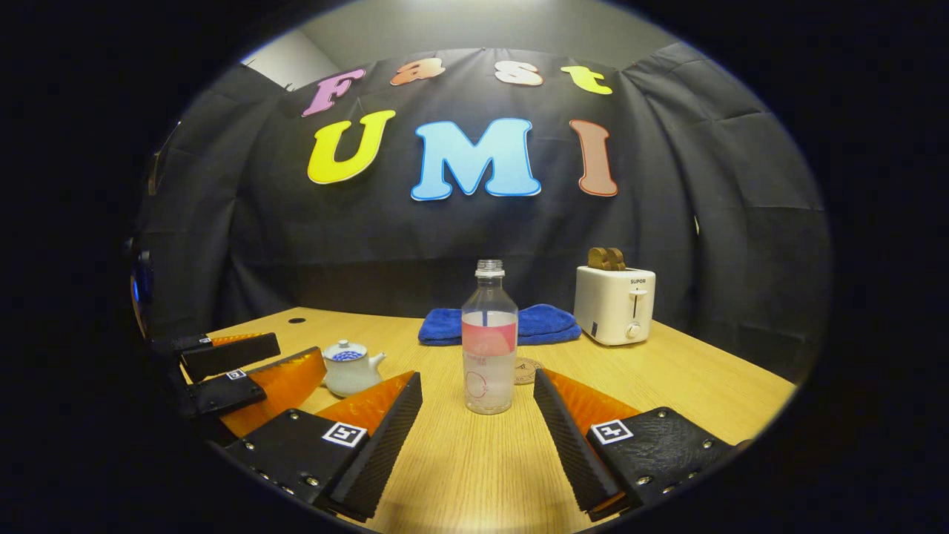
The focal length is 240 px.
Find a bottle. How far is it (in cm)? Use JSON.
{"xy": [489, 310], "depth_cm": 21.3}
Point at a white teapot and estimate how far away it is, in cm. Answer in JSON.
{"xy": [354, 375], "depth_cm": 23.5}
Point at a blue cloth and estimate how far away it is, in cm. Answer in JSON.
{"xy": [549, 325], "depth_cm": 45.9}
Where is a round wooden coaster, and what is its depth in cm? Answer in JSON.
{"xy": [525, 366], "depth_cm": 35.1}
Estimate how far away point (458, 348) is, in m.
0.438
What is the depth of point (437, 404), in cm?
25.0
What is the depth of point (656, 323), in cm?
47.7
